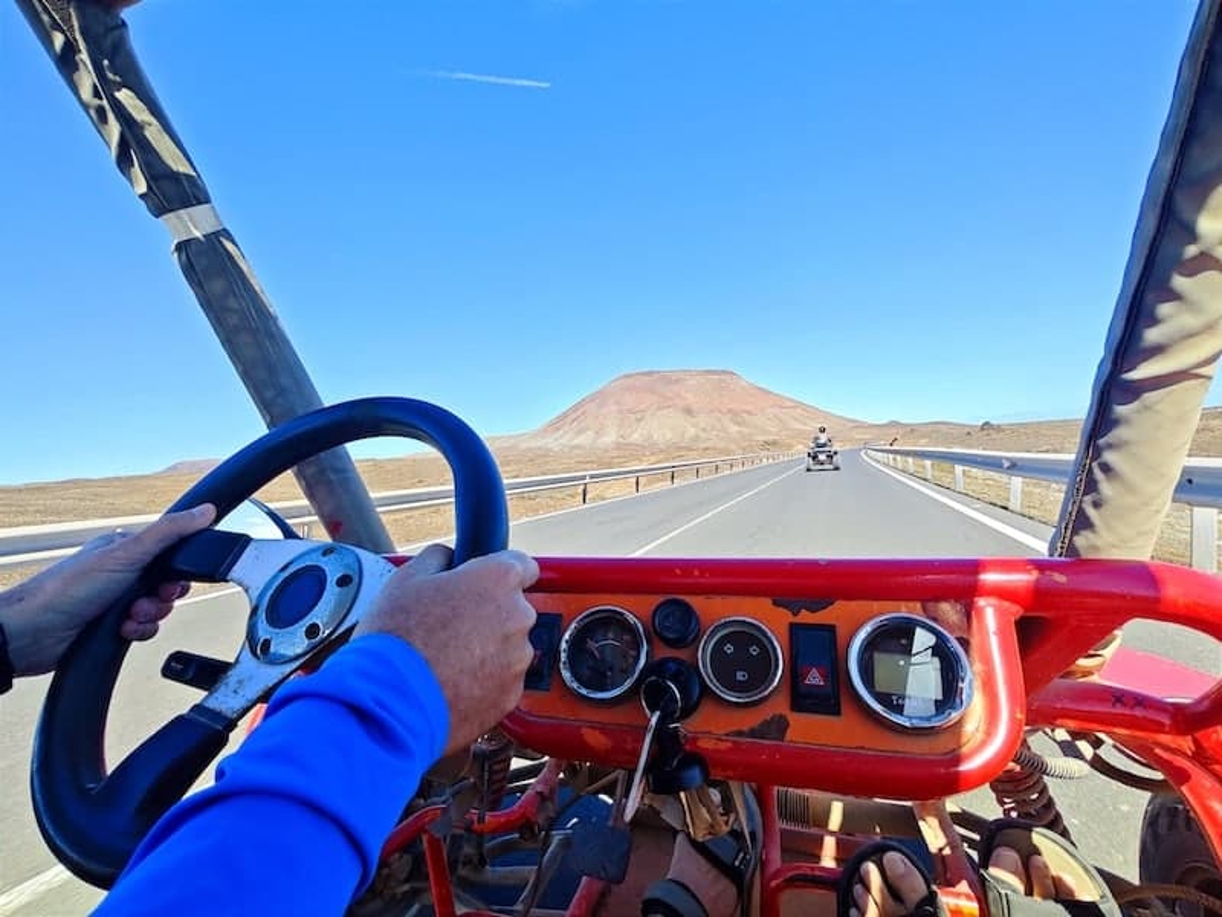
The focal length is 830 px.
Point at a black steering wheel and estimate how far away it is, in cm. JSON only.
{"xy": [274, 636], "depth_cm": 57.0}
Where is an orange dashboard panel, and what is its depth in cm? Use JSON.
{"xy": [735, 671], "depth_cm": 68.3}
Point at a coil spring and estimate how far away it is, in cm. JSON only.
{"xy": [1027, 798], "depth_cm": 96.4}
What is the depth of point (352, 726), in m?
0.395
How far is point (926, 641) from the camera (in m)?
0.642
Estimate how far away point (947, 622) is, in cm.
64.9
